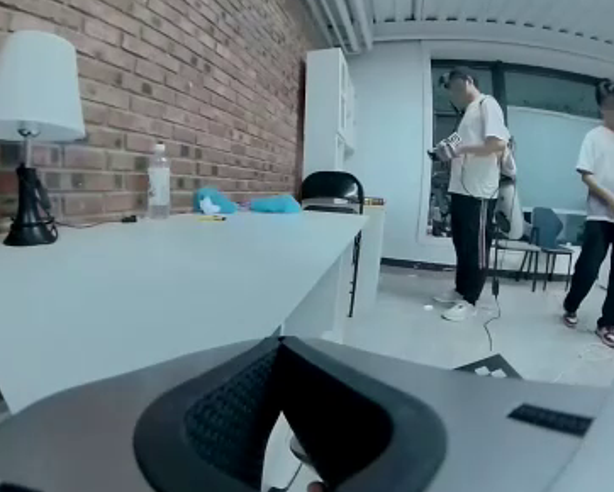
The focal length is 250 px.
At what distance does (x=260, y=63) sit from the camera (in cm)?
114.1

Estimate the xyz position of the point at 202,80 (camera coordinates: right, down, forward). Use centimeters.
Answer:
(-38.2, -61.9, 78.6)

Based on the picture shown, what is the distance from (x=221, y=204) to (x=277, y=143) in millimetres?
748

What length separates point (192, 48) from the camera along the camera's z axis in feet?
2.278

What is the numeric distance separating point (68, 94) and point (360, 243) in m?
1.649

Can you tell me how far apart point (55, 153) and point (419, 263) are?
302.8cm

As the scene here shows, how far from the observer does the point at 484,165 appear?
1484mm

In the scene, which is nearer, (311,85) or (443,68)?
(311,85)

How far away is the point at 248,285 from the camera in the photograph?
0.286 metres

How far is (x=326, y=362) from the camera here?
94 millimetres

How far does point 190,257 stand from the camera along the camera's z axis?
0.365 metres

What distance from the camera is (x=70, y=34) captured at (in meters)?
0.318

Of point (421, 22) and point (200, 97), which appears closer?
point (200, 97)

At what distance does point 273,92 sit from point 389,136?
1.720 metres

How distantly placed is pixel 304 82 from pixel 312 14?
817mm

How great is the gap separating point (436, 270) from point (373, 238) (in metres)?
1.438

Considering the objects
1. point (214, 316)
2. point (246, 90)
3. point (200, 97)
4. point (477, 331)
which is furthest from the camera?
point (477, 331)

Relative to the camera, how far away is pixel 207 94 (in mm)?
829

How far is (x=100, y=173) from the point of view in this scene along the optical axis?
0.510 m

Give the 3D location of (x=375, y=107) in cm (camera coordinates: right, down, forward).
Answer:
(80.4, -151.9, 259.4)

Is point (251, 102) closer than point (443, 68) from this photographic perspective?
Yes

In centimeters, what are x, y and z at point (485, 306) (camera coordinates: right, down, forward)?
(142.7, 50.6, 187.7)

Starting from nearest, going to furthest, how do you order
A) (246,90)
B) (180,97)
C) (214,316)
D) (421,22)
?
(214,316) < (180,97) < (246,90) < (421,22)
